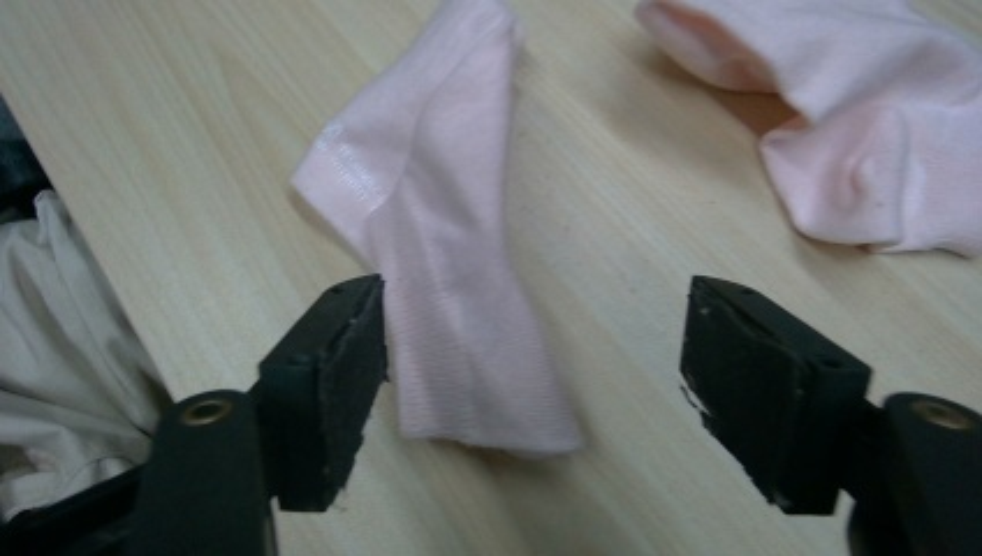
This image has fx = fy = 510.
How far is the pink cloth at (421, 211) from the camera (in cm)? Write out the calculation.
Physical size ≈ 12.0 cm
Edge pixels: (398, 60), (457, 438)
Size in the image = √((457 − 398)² + (438 − 60)²) = 383 px
Depth = focal length × physical size ÷ size in the image = 510 × 12.0 ÷ 383 = 16.0 cm
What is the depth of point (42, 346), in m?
0.20
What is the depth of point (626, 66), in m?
0.18
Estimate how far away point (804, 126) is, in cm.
16.4
